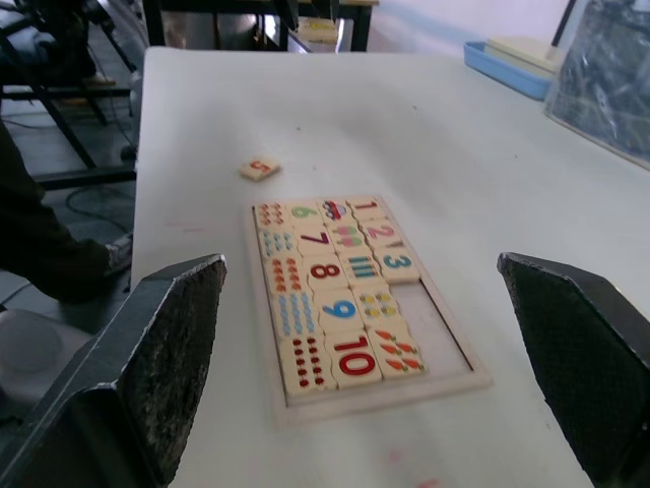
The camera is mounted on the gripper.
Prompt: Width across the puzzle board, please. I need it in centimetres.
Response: 12.7 cm

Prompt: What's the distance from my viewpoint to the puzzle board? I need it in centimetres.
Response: 24.5 cm

